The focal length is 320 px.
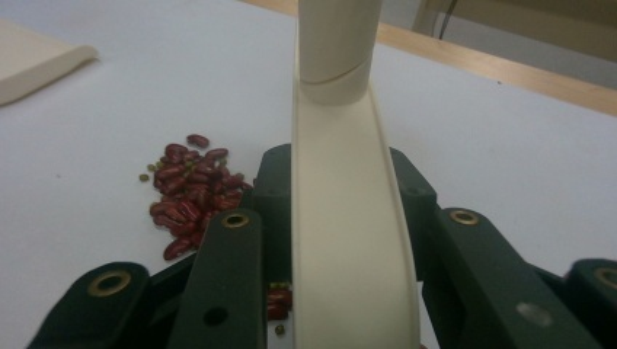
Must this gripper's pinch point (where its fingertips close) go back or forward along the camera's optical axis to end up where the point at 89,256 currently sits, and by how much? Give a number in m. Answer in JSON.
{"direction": "forward", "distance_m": 0.047}

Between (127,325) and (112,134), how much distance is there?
0.206 meters

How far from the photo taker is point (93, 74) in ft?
0.862

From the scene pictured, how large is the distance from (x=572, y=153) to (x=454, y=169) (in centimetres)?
10.6

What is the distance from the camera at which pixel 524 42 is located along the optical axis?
3.888ft

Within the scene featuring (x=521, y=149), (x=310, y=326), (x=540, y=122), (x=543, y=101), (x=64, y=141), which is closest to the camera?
(x=310, y=326)

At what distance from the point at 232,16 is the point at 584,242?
37.4 cm

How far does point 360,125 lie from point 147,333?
0.222ft

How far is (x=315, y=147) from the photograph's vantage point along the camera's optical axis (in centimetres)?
8.3

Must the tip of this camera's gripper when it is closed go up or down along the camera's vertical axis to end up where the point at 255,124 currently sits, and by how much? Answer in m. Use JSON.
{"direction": "up", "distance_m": 0.044}

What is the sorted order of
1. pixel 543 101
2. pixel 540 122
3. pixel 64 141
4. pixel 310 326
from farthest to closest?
pixel 543 101 > pixel 540 122 > pixel 64 141 > pixel 310 326

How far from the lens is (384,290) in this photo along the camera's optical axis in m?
0.064

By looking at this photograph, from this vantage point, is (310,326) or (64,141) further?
(64,141)

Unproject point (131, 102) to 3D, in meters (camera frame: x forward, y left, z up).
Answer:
(0.243, 0.136, 0.056)

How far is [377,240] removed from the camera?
2.71 inches

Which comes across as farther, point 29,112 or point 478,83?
point 478,83

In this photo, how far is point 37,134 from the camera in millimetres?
214

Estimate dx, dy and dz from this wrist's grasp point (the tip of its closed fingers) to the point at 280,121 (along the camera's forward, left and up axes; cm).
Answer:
(12.9, 3.0, 4.7)

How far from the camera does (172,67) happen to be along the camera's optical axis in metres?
0.279

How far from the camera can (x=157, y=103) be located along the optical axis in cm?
24.4

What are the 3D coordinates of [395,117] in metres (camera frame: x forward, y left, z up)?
(0.257, -0.071, 0.046)

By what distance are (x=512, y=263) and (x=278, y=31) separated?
1.110 ft

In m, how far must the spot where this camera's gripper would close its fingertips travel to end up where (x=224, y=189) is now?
0.095

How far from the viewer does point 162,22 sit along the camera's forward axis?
0.334 meters

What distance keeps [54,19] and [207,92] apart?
0.204 metres

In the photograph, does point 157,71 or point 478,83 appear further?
point 478,83

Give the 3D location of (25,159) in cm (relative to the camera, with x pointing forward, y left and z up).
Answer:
(19.9, 17.9, 1.0)
